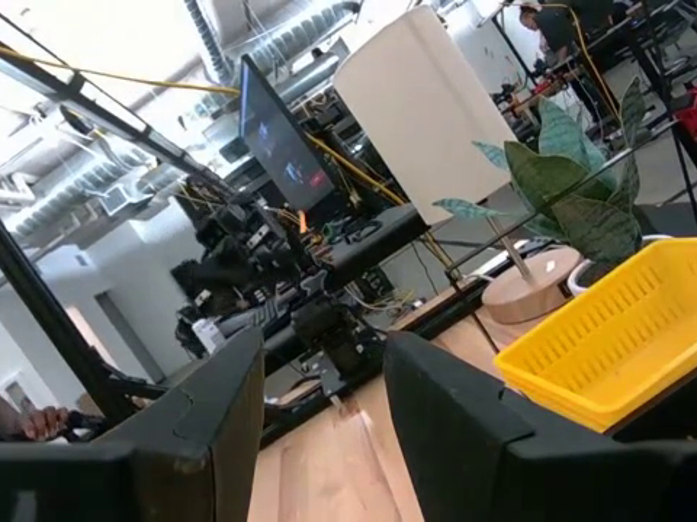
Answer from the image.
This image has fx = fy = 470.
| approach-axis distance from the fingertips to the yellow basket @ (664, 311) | 20.1 cm. |
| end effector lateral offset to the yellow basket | 25.6 cm to the right. |
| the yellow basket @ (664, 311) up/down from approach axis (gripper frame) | 9.1 cm down. |
